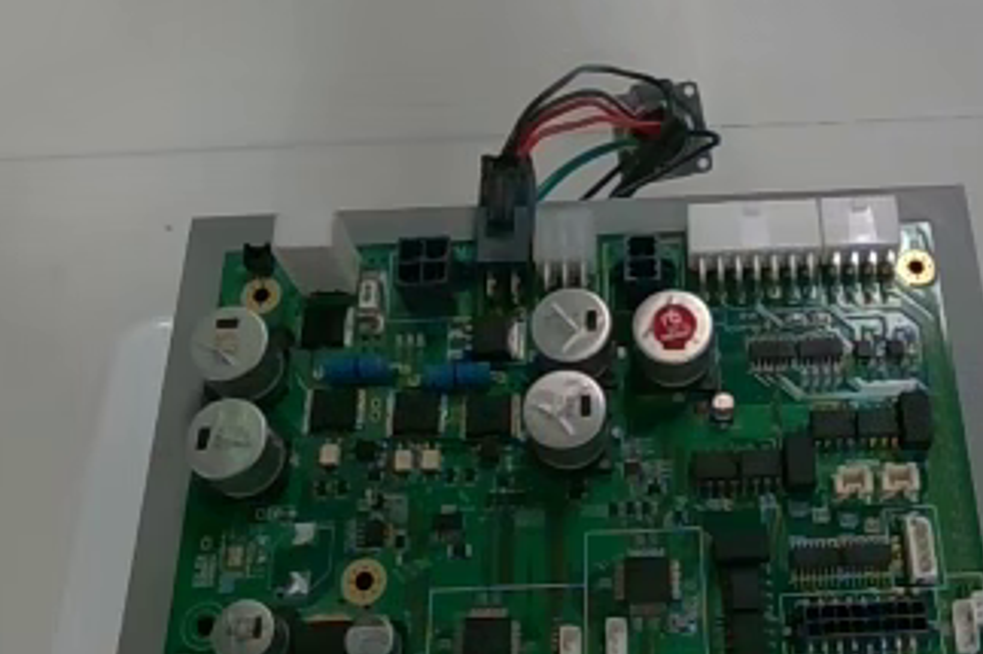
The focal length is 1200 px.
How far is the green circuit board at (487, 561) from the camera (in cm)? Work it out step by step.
True span ≈ 17.1 cm
Endpoints: (177, 574), (980, 542)
Apparent span = √((980 − 177)² + (574 − 542)²) = 804 px
Depth = focal length × true span ÷ apparent span = 1200 × 17.1 ÷ 804 = 25.5 cm
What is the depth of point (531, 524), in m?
0.259
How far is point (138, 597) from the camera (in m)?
0.254
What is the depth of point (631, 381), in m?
0.273
